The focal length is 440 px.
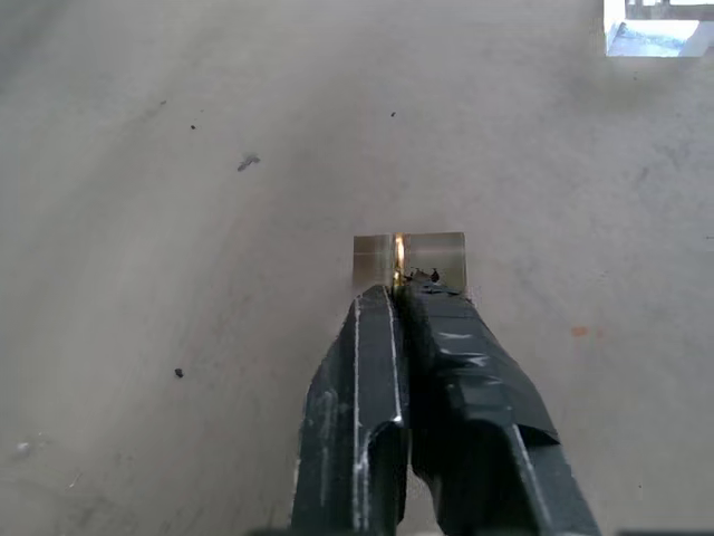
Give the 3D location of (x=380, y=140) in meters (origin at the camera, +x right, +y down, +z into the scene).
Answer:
(0.011, -0.043, 0.153)

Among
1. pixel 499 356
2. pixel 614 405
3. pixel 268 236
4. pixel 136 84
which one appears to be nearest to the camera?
pixel 499 356

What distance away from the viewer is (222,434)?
0.117m

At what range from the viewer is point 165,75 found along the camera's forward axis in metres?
0.186

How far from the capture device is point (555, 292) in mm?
118

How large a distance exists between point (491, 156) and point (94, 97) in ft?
0.542

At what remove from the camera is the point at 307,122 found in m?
0.162

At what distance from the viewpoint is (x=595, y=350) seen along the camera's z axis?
11.1 centimetres

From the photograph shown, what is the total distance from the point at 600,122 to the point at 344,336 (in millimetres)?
124

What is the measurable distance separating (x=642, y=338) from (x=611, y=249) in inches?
1.03

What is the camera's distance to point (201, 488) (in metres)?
0.111

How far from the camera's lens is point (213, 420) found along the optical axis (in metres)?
0.119

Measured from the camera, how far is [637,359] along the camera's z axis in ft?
0.357

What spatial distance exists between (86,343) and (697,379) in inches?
6.66

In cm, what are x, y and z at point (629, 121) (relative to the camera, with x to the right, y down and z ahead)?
(9.1, -4.7, 14.2)

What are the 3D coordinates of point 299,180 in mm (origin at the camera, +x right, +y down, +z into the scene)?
(-17, -29, 151)

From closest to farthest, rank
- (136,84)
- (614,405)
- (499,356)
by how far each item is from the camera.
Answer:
(499,356) < (614,405) < (136,84)

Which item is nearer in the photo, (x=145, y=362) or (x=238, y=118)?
(x=145, y=362)

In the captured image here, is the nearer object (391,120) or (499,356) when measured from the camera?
(499,356)

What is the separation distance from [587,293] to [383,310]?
0.230 ft

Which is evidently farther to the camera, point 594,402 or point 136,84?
point 136,84

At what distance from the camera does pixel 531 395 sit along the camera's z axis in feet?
0.203

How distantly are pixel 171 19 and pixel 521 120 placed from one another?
0.164m
